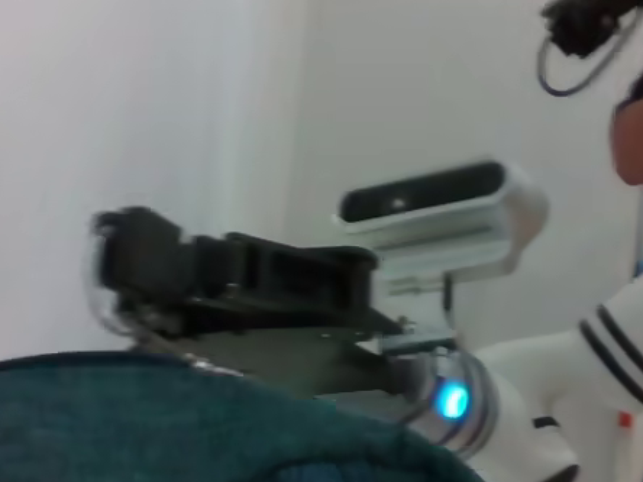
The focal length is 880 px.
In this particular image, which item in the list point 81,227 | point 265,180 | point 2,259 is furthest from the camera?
point 265,180

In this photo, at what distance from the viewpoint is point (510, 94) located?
5.109ft

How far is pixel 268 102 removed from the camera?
141.2cm

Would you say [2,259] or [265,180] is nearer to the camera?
[2,259]

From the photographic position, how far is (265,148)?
1.427 meters

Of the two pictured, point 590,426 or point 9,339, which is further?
point 590,426

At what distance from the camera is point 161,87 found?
1016 mm

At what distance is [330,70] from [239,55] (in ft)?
1.130

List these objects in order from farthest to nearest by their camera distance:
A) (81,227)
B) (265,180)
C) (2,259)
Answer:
(265,180) → (81,227) → (2,259)

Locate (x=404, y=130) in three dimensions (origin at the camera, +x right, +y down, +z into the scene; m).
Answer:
(0.146, -0.193, 1.560)

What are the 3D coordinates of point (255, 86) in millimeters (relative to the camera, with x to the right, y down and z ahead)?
(-99, -233, 1346)

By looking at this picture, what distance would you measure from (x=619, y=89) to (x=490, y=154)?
0.245 m

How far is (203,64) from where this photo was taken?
3.723 feet

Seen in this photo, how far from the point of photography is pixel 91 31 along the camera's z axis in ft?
2.794

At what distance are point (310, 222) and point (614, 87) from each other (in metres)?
0.573

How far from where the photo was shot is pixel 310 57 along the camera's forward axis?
157.8 centimetres

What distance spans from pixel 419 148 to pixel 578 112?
28.1 centimetres

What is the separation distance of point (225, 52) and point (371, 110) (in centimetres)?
42.0

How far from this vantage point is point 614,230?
5.018ft

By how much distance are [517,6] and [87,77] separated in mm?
951

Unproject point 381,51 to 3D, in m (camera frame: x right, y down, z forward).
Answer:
(0.106, -0.333, 1.575)

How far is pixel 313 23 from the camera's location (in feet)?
5.191
